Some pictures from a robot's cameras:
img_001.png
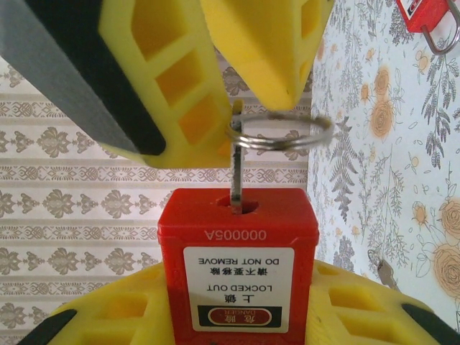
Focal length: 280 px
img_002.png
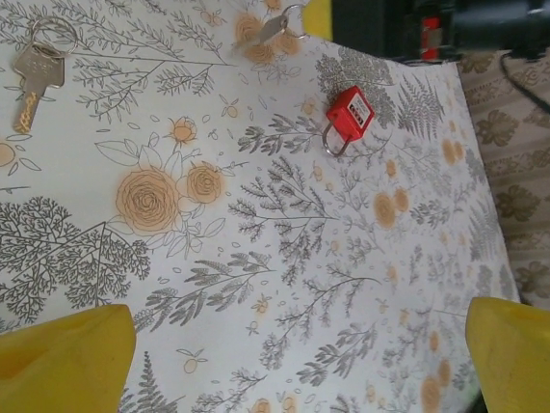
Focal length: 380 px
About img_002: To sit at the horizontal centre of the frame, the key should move right.
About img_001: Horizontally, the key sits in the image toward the right.
